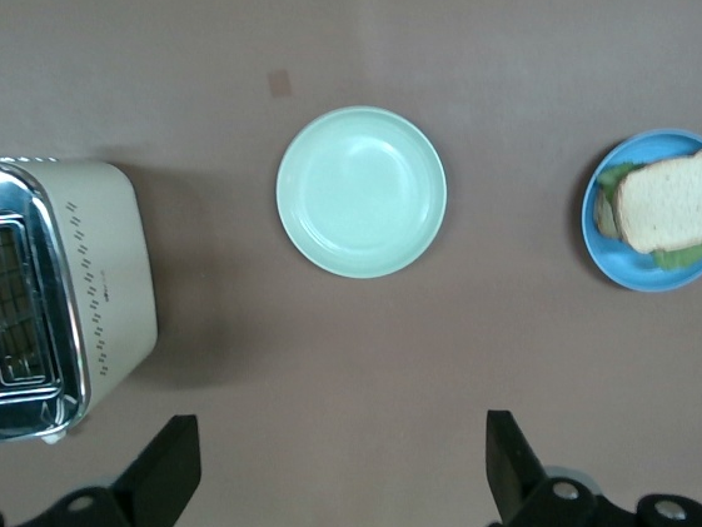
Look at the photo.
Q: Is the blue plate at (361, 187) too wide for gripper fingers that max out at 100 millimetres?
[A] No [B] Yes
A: [B]
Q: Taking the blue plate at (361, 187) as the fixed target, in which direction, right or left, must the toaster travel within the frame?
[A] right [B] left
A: [A]
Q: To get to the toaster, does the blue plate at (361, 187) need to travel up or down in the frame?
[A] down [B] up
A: [A]
